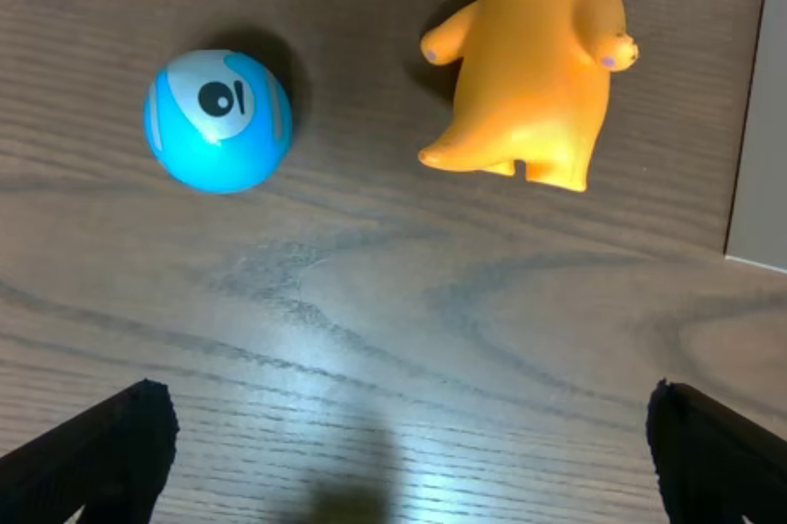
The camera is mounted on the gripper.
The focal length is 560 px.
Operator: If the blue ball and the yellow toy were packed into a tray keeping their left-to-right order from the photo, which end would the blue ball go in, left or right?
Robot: left
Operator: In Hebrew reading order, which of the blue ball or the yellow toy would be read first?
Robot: the yellow toy
